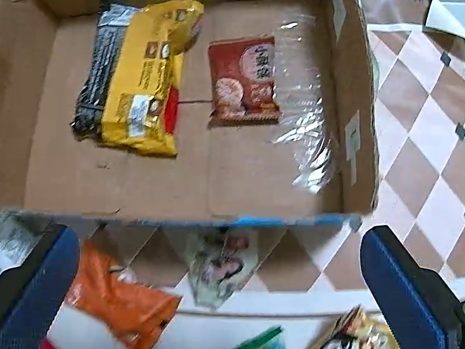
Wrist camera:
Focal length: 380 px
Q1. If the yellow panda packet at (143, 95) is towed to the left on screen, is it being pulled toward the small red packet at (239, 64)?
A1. no

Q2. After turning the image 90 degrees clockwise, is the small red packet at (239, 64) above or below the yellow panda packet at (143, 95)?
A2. below

